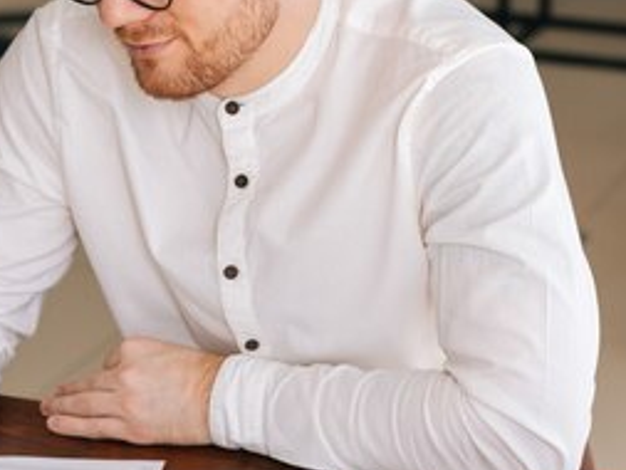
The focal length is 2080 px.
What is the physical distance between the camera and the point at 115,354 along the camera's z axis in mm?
1854

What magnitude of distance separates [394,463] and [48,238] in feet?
1.73

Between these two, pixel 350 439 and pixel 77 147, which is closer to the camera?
pixel 350 439

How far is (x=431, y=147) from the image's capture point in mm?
1894

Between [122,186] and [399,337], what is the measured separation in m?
0.31

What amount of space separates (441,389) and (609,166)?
324 centimetres

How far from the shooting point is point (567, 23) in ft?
20.0

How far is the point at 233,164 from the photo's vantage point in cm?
197

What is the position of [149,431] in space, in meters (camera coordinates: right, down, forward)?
(-0.14, 0.17, 1.77)

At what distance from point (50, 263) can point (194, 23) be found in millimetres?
382

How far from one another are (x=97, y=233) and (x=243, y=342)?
0.18 metres

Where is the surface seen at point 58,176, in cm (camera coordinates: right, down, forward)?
(-25, -6, 207)

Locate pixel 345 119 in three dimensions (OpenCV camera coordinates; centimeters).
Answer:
(3, -11, 194)

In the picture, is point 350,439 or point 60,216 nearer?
point 350,439

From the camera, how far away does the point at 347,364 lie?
6.30 feet

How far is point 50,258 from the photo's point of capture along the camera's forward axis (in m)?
2.09

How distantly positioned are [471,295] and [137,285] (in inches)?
16.5

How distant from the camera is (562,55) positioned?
228 inches

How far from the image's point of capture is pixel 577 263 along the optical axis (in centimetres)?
181

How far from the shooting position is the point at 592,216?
459 centimetres
